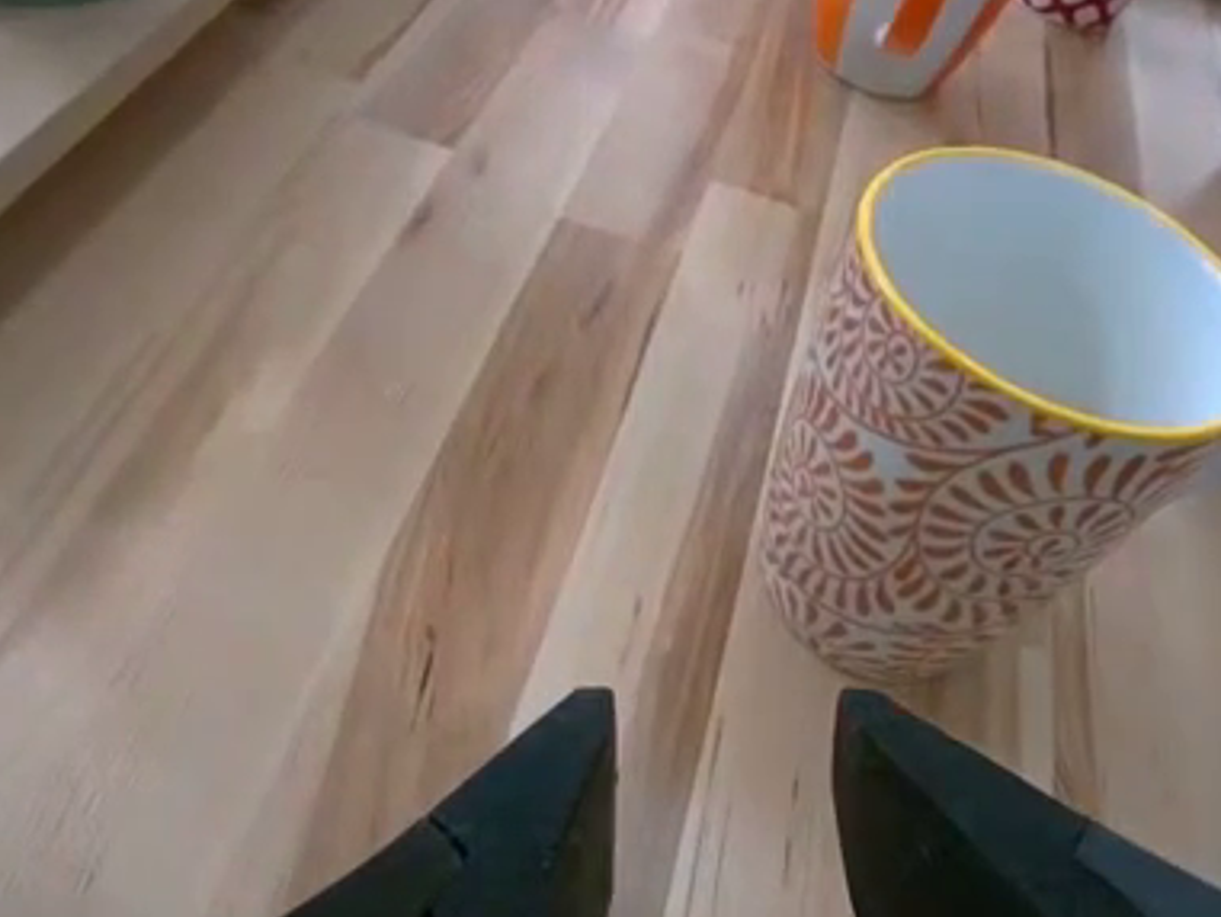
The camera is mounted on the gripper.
true width of the patterned mug at x=1104, y=341: 115 mm
the orange-patterned mug at x=882, y=52-the patterned mug at x=1104, y=341 closer to camera: the patterned mug
